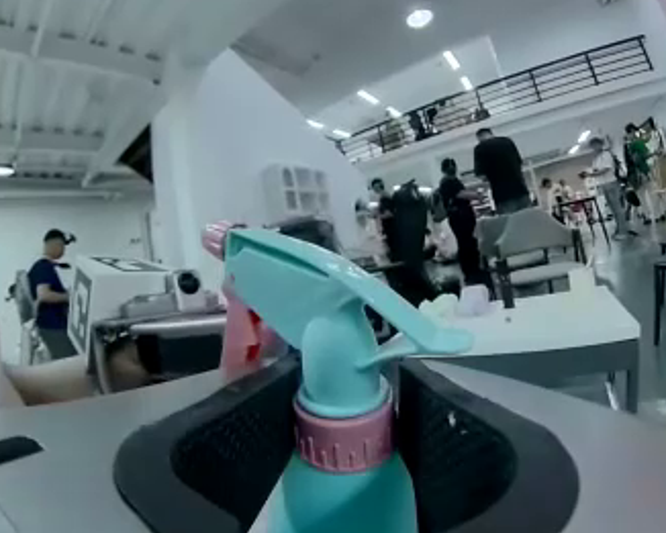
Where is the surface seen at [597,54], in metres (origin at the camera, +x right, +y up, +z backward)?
(5.359, 4.041, -4.023)

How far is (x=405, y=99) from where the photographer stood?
761.4 centimetres

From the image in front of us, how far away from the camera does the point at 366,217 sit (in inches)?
219.21

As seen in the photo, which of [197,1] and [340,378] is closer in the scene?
[340,378]

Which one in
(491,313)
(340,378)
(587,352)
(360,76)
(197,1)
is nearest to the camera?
(340,378)

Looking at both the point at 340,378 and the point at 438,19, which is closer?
the point at 340,378

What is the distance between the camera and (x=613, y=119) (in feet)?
14.738

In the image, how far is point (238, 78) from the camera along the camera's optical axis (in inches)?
128.76

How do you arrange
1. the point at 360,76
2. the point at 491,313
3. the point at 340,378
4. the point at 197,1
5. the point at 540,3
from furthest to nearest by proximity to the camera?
the point at 360,76
the point at 540,3
the point at 197,1
the point at 491,313
the point at 340,378

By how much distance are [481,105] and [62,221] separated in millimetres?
7913

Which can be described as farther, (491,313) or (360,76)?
(360,76)

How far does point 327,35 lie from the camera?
5731 millimetres

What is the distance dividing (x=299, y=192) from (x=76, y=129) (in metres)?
2.773

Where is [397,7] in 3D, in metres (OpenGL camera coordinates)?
(1.335, 5.365, -4.959)

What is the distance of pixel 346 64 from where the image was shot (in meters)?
6.665

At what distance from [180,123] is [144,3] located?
0.874m

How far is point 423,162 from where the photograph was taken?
6523 millimetres

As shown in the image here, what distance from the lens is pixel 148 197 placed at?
4.629 meters

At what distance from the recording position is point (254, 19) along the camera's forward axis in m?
1.558

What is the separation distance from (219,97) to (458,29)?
5.773 meters

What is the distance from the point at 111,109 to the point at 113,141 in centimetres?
40.4

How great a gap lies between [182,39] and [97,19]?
2.076 feet

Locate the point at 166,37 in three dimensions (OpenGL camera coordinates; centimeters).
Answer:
(-129.7, 167.6, -177.8)
